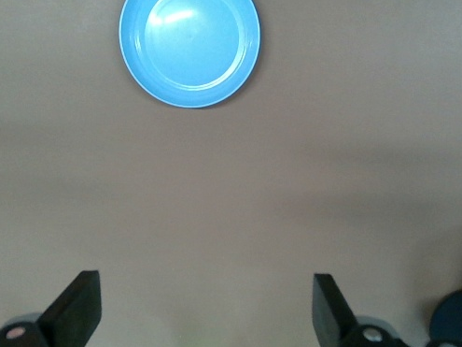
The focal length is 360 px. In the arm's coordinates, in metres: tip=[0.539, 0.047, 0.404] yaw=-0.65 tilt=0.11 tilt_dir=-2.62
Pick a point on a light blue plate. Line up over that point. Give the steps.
Light blue plate: pixel (189, 32)
Spot straight below the gripper: (235, 131)
Offset right in the picture: about -0.063 m
Offset up in the picture: about 0.146 m
Picture right, in the arm's axes = (cos(yaw), sin(yaw)) = (cos(-0.65), sin(-0.65)) = (0.796, -0.605)
Picture up, in the arm's axes = (-sin(yaw), cos(yaw)) = (0.605, 0.796)
Move = offset right * picture right + offset up * picture up = -0.063 * (0.796, -0.605) + 0.146 * (0.605, 0.796) = (0.038, 0.154) m
Goal = tip + move = (0.539, 0.047) + (0.038, 0.154) = (0.577, 0.201) m
Distance to move = sqrt(0.038^2 + 0.154^2) = 0.159 m
Already lined up (within 0.02 m)? 0.159 >= 0.02, so no
